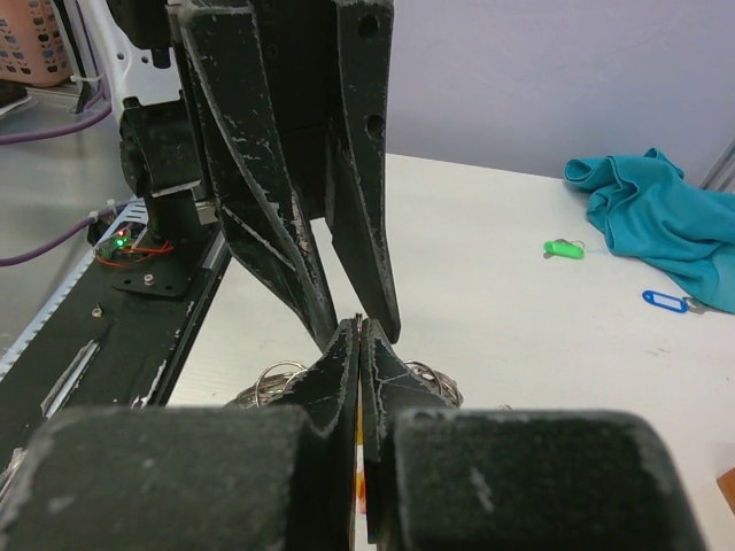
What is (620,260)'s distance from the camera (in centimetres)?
55.1

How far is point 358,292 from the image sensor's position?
187 millimetres

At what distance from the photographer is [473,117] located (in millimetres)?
689

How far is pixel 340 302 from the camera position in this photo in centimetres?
45.1

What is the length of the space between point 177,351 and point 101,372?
59mm

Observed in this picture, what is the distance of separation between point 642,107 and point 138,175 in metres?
0.689

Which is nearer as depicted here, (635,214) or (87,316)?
(87,316)

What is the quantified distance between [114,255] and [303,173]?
13.71 inches

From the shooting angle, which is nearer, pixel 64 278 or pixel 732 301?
pixel 64 278

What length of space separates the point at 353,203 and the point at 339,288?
30.3 centimetres

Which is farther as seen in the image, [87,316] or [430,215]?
[430,215]

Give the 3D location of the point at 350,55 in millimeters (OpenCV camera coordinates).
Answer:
(-5, -74, 148)

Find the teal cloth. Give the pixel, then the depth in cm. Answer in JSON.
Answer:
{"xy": [654, 211], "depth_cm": 55.4}

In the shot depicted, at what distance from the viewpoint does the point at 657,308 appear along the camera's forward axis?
19.56 inches

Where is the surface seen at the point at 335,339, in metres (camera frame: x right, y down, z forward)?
(-0.009, 0.017, 0.123)

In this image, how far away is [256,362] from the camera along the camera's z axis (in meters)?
0.389

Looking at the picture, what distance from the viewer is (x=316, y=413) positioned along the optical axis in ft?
0.240

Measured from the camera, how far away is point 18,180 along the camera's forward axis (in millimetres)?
537
